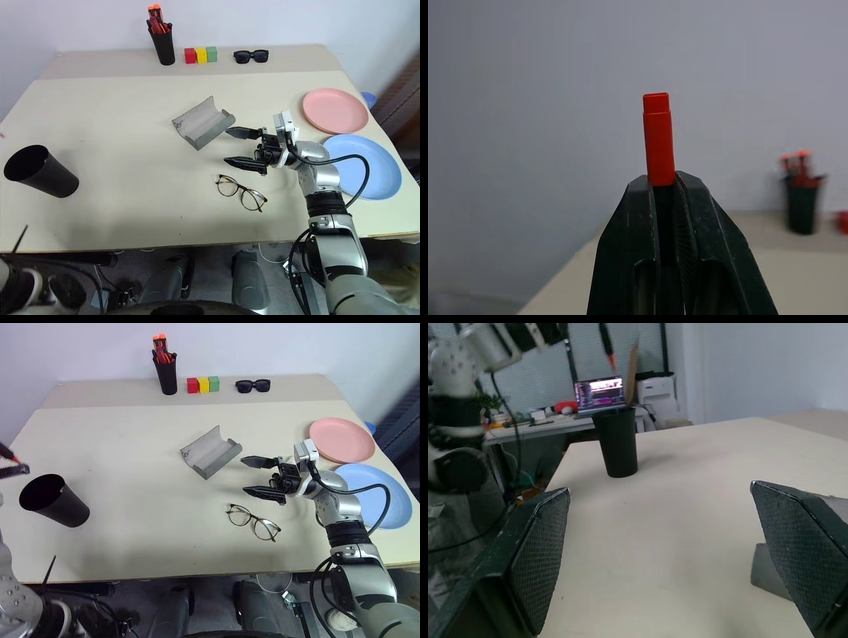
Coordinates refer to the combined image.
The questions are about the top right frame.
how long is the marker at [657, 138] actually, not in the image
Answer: 0.03 m.
